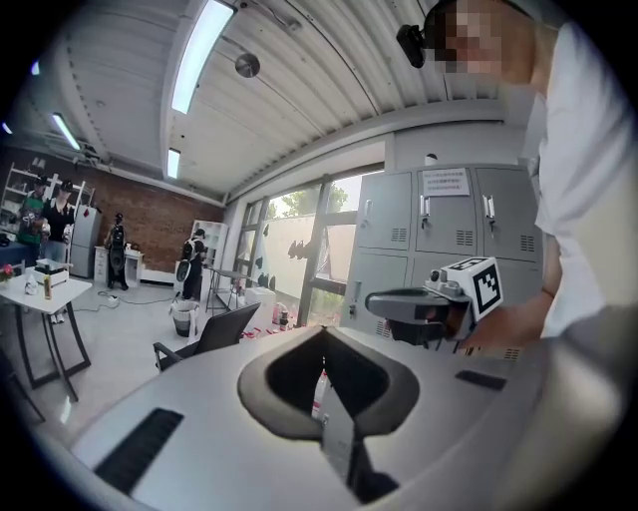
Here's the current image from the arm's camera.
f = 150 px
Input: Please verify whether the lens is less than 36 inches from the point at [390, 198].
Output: yes
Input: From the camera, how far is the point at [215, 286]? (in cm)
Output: Around 334.5 centimeters.
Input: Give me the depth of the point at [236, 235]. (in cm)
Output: The depth is 363.4 centimeters.
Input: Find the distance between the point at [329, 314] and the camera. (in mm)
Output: Maybe 1786 millimeters.
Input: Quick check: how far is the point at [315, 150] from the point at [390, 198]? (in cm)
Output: 154.1 centimeters or so.
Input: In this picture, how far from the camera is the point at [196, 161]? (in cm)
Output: Around 224.5 centimeters.
